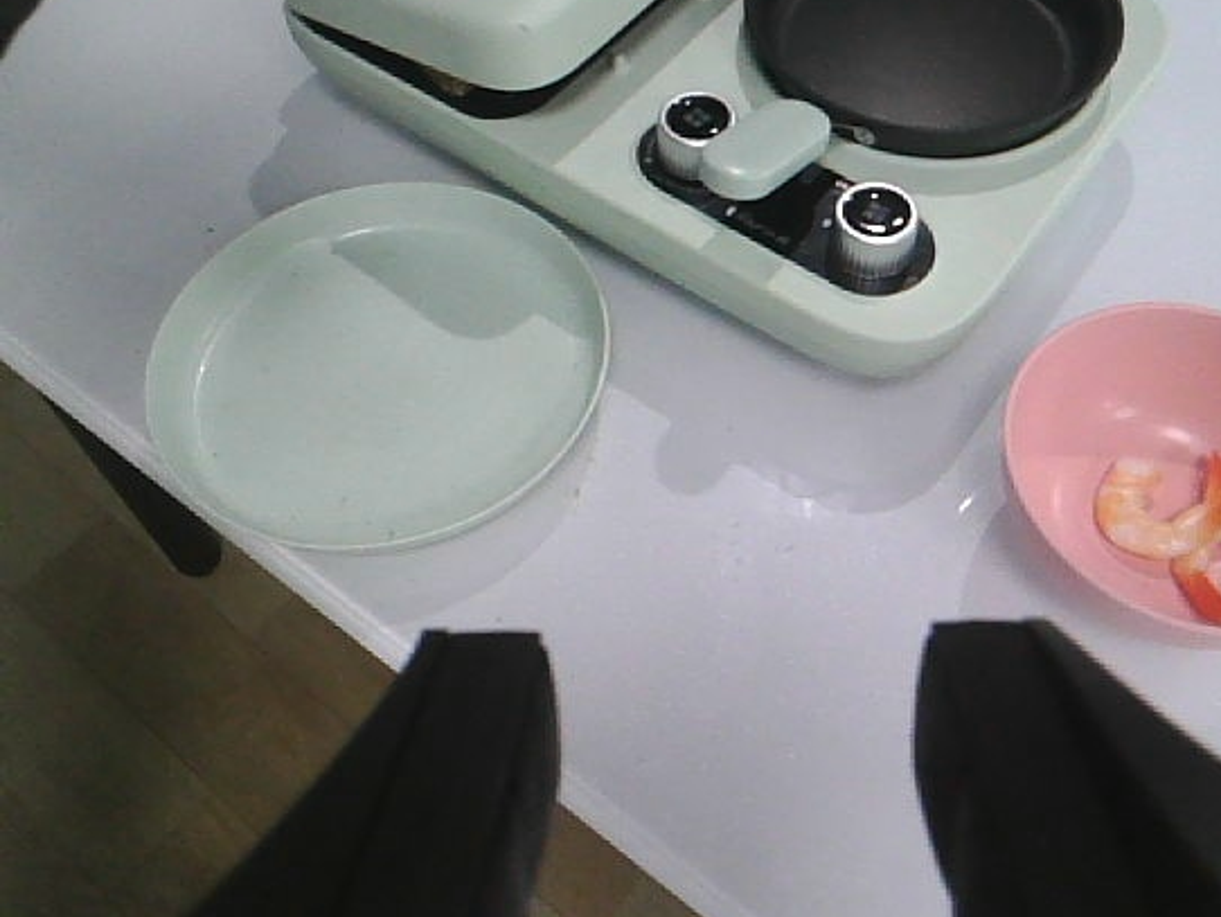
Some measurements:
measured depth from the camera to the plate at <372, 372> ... 467 mm
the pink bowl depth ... 435 mm
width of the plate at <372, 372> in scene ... 183 mm
